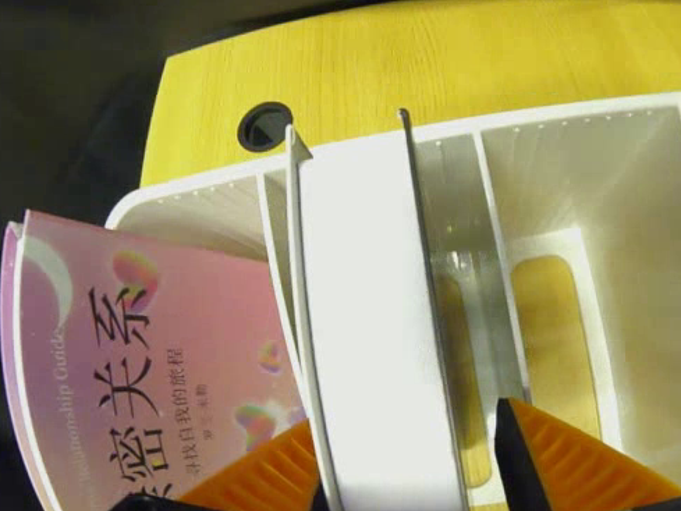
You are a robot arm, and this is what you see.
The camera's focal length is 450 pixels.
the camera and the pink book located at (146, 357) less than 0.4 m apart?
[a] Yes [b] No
a
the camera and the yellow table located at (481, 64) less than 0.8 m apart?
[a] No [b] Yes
b
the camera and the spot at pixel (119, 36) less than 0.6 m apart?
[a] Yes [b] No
a
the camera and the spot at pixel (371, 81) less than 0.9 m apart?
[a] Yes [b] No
a
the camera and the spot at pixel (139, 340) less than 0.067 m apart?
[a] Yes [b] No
b
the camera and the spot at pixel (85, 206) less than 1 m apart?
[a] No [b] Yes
b
